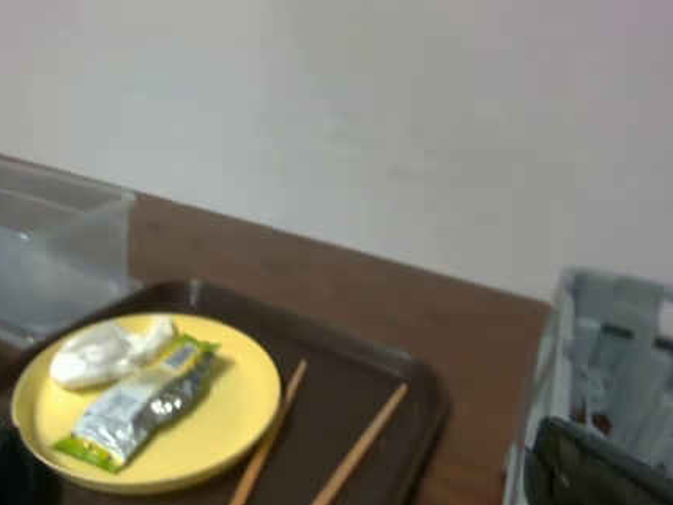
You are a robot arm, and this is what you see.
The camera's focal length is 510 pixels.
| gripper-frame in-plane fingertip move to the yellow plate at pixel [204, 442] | left by 0.044 m / down by 0.167 m |
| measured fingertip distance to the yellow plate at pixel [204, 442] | 0.258 m |
